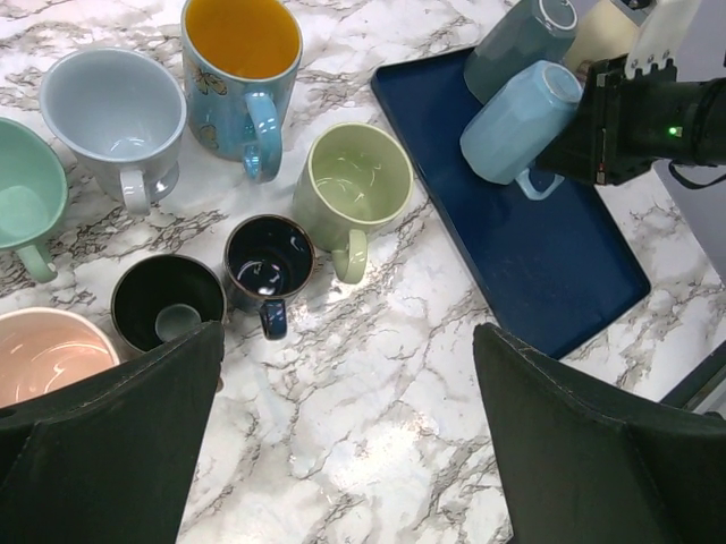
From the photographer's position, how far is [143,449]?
0.097 m

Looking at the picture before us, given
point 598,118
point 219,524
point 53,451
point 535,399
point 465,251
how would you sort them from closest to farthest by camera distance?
point 53,451 → point 535,399 → point 219,524 → point 598,118 → point 465,251

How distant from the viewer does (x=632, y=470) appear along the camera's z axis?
0.061 metres

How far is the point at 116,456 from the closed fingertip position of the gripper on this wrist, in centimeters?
7.7

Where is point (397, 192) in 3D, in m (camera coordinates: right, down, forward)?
(0.027, -0.072, 0.375)

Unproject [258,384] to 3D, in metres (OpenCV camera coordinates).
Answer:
(-0.089, 0.088, 0.364)

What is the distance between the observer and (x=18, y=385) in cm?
30.2

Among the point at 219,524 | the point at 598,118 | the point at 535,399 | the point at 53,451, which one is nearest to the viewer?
the point at 53,451

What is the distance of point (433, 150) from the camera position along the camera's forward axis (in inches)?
19.11

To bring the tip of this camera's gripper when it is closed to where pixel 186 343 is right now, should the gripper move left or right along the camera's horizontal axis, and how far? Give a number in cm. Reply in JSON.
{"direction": "left", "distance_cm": 4.3}

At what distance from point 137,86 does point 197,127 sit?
0.064 m

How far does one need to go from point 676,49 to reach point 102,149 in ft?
1.459

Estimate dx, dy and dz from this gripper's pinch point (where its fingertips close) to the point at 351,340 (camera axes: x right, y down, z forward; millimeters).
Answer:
(-7, 38, 251)

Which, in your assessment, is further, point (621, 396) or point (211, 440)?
point (211, 440)

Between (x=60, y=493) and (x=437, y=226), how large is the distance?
41.9 centimetres

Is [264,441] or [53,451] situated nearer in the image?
[53,451]

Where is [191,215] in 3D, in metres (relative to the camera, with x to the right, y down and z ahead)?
(-0.151, -0.053, 0.382)

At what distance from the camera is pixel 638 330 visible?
517 mm

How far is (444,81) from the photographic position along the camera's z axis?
1.696 ft

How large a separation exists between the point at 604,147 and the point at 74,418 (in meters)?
0.403

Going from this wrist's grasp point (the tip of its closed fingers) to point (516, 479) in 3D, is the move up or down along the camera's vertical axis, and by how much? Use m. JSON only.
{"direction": "down", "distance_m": 0.032}

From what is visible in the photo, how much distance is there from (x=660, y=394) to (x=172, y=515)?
0.555 m

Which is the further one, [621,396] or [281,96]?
[281,96]

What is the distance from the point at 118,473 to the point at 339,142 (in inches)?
12.64

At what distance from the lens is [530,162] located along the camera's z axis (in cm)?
45.6

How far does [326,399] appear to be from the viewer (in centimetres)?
37.9

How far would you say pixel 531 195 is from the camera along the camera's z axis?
0.484 metres
